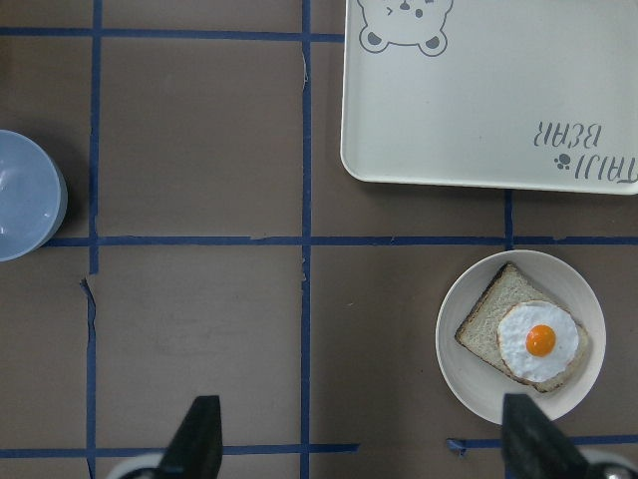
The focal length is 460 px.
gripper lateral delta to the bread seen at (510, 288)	20 cm to the right.
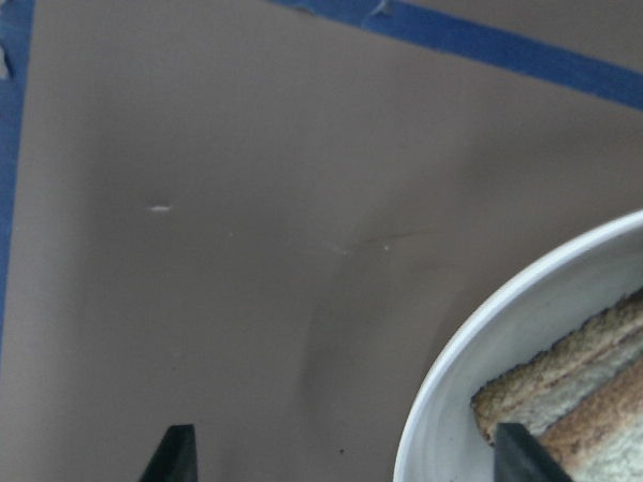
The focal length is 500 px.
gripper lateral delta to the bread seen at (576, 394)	8 cm to the right.
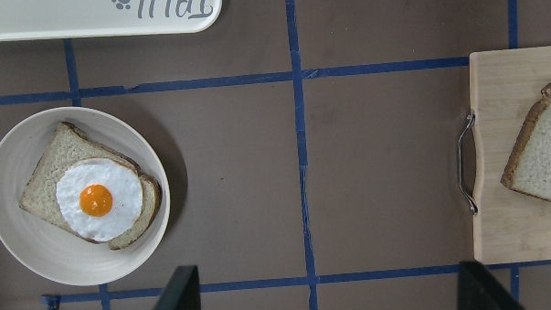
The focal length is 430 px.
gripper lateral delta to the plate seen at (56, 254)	28 cm to the left.
